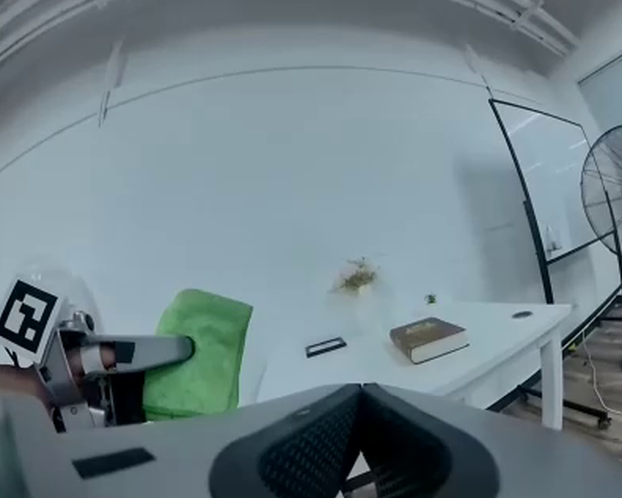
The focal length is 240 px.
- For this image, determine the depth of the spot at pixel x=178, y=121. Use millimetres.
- Its depth is about 1074mm.
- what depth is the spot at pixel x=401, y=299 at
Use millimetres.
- It's 1002mm away.
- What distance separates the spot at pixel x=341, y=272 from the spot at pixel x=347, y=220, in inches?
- I'd say 10.3in.
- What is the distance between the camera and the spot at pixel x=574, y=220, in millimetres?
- Roughly 851mm.
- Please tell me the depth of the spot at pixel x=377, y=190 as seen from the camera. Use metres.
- Close to 1.089m.
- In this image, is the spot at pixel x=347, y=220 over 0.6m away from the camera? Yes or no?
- yes
